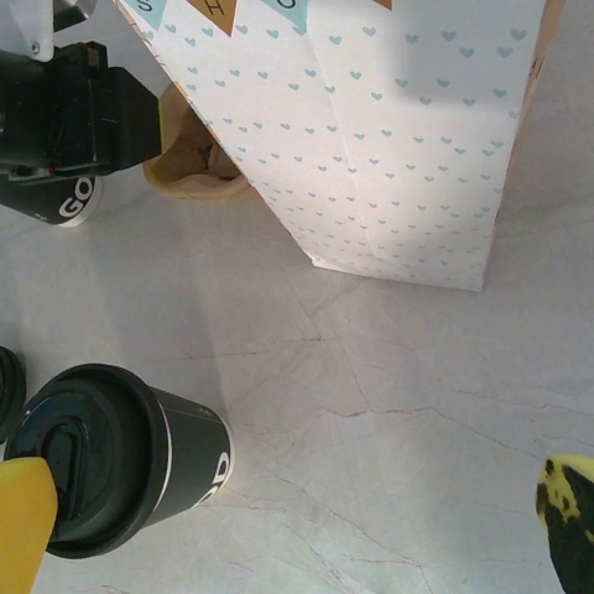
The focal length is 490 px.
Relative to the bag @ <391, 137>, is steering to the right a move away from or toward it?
toward
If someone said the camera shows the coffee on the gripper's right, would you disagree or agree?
disagree
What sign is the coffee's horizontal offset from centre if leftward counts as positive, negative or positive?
positive
